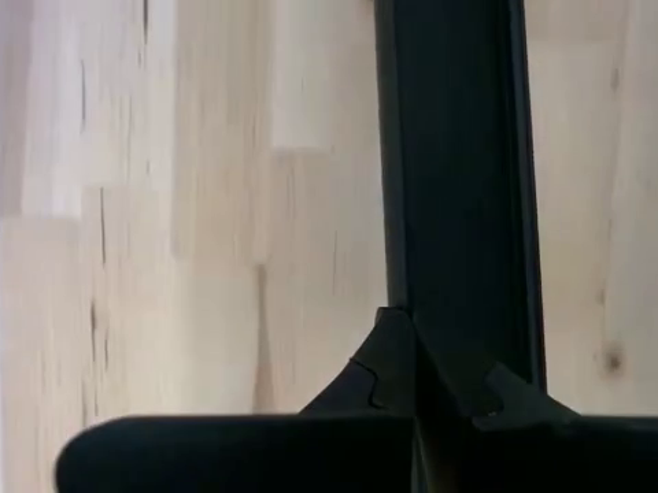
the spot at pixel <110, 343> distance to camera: 8.2 in
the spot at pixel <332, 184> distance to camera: 7.0 in
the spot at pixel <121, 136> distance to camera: 7.9 in
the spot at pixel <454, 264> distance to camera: 4.8 in
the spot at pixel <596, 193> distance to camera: 6.0 in
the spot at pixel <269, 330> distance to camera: 7.4 in
